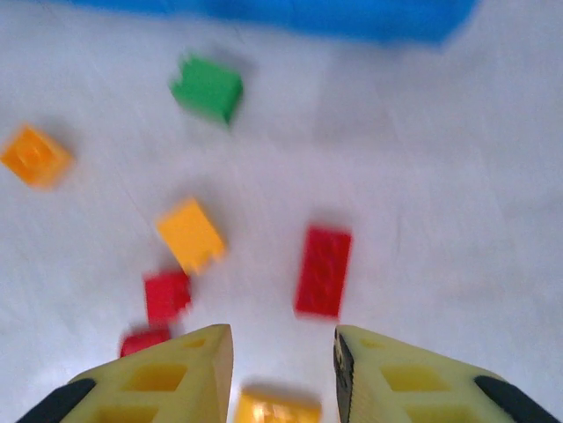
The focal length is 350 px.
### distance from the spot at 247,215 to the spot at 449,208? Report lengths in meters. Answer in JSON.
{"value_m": 0.157}

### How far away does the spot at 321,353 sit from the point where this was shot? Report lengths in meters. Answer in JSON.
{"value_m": 0.261}

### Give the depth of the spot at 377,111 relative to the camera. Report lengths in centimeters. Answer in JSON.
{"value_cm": 26.9}

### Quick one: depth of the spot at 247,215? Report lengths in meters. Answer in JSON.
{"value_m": 0.262}

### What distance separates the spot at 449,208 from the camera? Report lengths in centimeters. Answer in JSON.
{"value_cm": 26.9}

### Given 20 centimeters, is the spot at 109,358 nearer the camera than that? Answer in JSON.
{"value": false}

